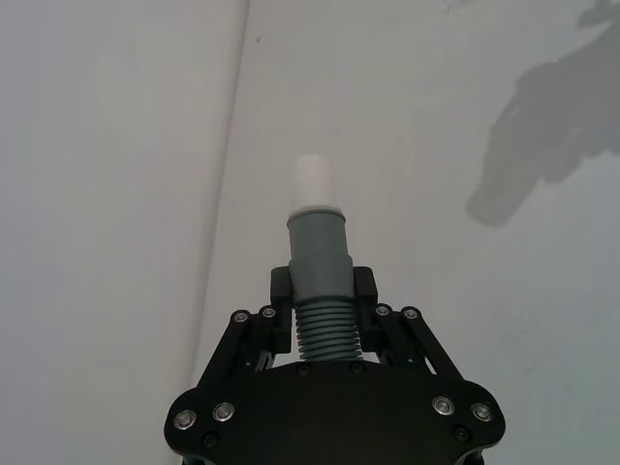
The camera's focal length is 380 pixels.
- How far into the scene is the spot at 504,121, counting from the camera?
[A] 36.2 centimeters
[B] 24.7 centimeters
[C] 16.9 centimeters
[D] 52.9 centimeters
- [B] 24.7 centimeters
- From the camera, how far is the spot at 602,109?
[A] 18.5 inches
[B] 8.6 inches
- [B] 8.6 inches
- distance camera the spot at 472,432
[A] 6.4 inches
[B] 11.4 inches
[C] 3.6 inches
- [C] 3.6 inches
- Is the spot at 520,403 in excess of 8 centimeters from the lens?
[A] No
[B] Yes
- [B] Yes
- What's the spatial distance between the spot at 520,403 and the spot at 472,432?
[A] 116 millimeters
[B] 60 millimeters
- [A] 116 millimeters
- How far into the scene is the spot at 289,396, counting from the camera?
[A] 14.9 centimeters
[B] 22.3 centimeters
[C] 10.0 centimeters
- [C] 10.0 centimeters
